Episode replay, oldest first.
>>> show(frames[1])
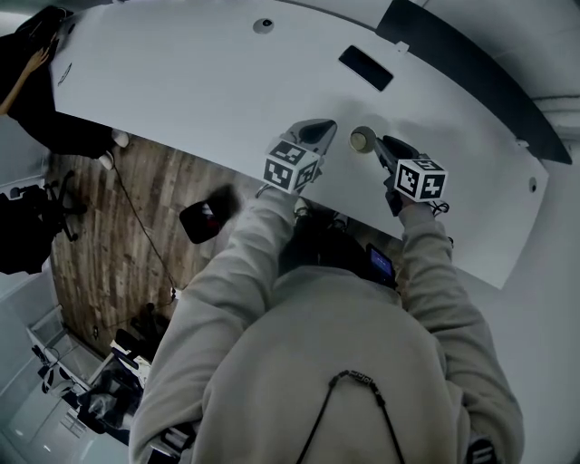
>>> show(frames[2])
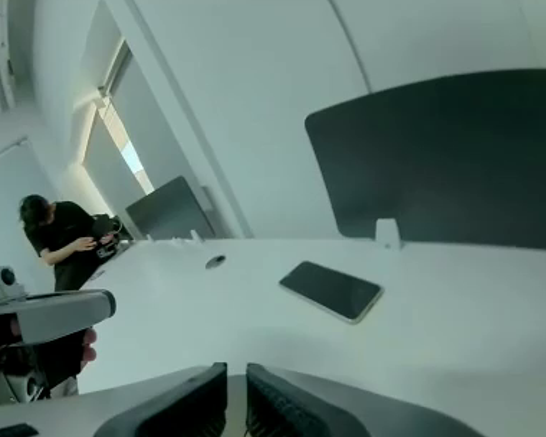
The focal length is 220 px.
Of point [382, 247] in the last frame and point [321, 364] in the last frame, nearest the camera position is point [321, 364] in the last frame.
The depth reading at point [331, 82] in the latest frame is 403 mm.
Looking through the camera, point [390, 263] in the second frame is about 340 mm away.
